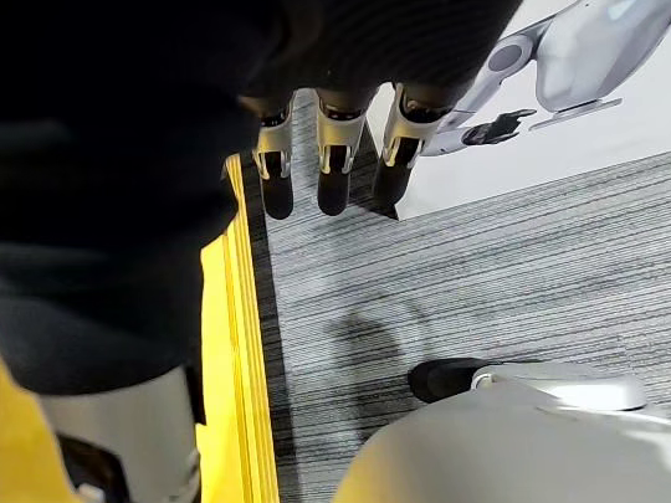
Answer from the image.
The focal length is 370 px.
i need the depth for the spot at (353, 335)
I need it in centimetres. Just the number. 57.5
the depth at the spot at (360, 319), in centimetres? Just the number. 57.9
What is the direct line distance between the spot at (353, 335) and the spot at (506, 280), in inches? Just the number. 9.1
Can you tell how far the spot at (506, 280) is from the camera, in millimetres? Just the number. 534
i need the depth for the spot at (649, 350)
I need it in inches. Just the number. 18.4
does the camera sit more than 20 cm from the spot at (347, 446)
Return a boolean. true
